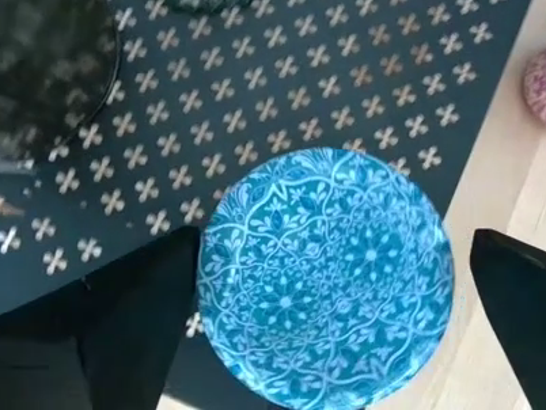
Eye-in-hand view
Q: What side-to-side motion aligns the claw with the blue patterned holder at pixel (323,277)? (Unit: cm)
A: Left by 0.3 cm.
